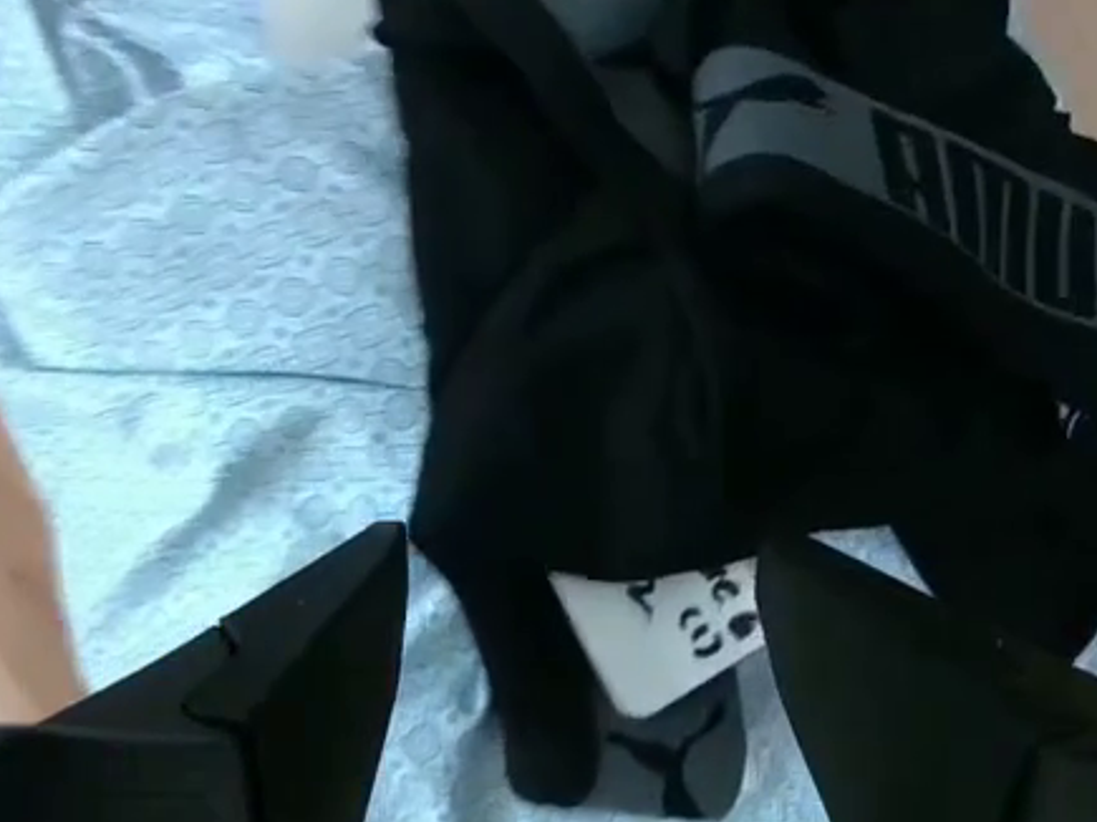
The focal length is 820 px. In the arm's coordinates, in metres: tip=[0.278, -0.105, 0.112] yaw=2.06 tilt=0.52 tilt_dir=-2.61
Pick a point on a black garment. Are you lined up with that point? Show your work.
Black garment: at (772, 329)
Spot straight below the gripper: (576, 576)
Gap right in the picture ≈ 0.034 m
Gap up in the picture ≈ 0.043 m
Picture right, in the arm's axes = (cos(yaw), sin(yaw)) = (cos(2.06), sin(2.06)) = (-0.470, 0.883)
Picture up, in the arm's axes = (-sin(yaw), cos(yaw)) = (-0.883, -0.470)
Move = gap right · picture right + gap up · picture up = 0.034 · (-0.470, 0.883) + 0.043 · (-0.883, -0.470) = (-0.054, 0.010) m
New position = tip + move = (0.278, -0.105) + (-0.054, 0.010) = (0.224, -0.095) m
Length of the move = √((-0.054)² + 0.010²) = 0.055 m
Lined up (within 0.02 m)? 0.055 ≥ 0.02, so no
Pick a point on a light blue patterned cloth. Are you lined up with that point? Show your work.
Light blue patterned cloth: at (180, 301)
Spot straight below the gripper: (576, 576)
Gap right in the picture ≈ -0.078 m
Gap up in the picture ≈ 0.054 m
Picture right, in the arm's axes = (cos(yaw), sin(yaw)) = (cos(2.06), sin(2.06)) = (-0.470, 0.883)
Picture up, in the arm's axes = (-sin(yaw), cos(yaw)) = (-0.883, -0.470)
Move = gap right · picture right + gap up · picture up = -0.078 · (-0.470, 0.883) + 0.054 · (-0.883, -0.470) = (-0.011, -0.094) m
New position = tip + move = (0.278, -0.105) + (-0.011, -0.094) = (0.267, -0.199) m
Length of the move = √((-0.011)² + (-0.094)²) = 0.095 m
Lined up (within 0.02 m)? 0.095 ≥ 0.02, so no
